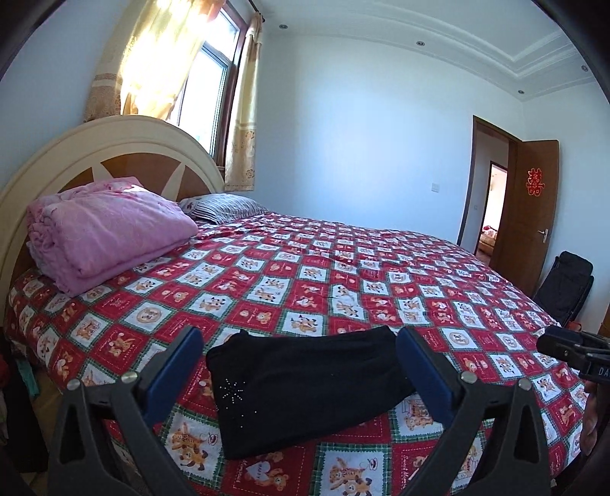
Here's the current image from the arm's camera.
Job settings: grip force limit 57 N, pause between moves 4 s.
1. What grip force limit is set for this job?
57 N
2. What's the camera's distance to the striped pillow @ [225, 206]? Tell me briefly.
It's 123.9 cm away.
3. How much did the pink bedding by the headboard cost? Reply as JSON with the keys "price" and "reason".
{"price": null, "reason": "The photo doesn't show what it cost."}
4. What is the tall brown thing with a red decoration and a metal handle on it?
An open door
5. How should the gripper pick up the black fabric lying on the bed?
Pinch it gently through its folded layers and lift slowly so it stays folded and doesn't drag the bedspread along.
